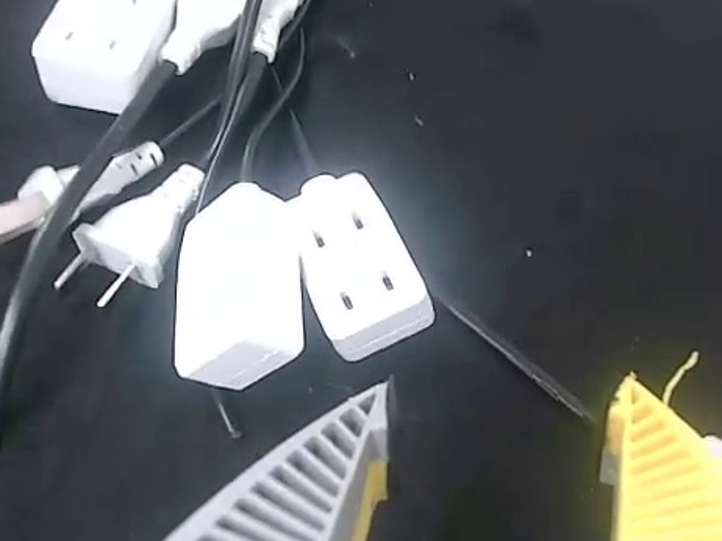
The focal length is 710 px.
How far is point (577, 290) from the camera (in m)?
0.25
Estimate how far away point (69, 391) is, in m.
0.19
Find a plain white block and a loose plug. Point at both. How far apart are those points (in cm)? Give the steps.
Plain white block: at (238, 286), depth ≈ 18.5 cm
Loose plug: at (124, 240), depth ≈ 19.9 cm
Offset in the image plane ≈ 3.8 cm
Depth offset = 19.9 - 18.5 = 1.4 cm
Total distance = √(offset in the image plane² + depth offset²) = √(3.8² + 1.4²) = 4.0 cm
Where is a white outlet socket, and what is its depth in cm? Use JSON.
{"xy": [364, 265], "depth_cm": 19.7}
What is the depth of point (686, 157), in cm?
29.0
